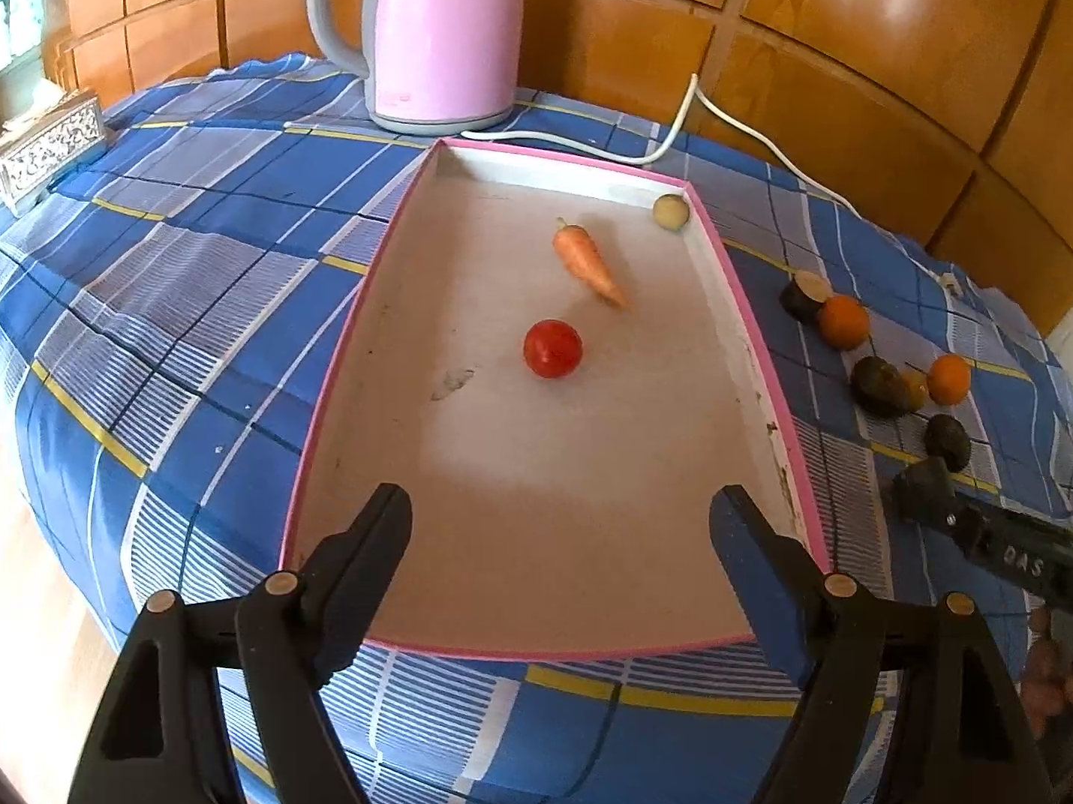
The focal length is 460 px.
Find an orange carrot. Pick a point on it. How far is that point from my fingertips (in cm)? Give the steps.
Where the fingertips would meet: pixel (557, 481), depth ≈ 13.1 cm
Orange carrot: pixel (590, 262), depth ≈ 24.7 cm
Forward = object depth - fingertip depth = 24.7 - 13.1 = 11.6 cm
Right of the fingertips ≈ 1.7 cm
Down from the fingertips ≈ -8.8 cm
Total distance = sqrt(forward^2 + right^2 + down^2) = sqrt(11.6^2 + 1.7^2 + (-8.8)^2) = 14.7 cm
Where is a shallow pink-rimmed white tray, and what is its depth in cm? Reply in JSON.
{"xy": [743, 306], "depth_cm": 22.9}
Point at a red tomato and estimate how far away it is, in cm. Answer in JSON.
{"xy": [554, 349], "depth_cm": 19.3}
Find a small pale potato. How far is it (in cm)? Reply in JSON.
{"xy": [670, 212], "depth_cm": 30.0}
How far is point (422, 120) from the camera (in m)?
0.343
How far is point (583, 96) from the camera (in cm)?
48.3
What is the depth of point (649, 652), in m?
0.118
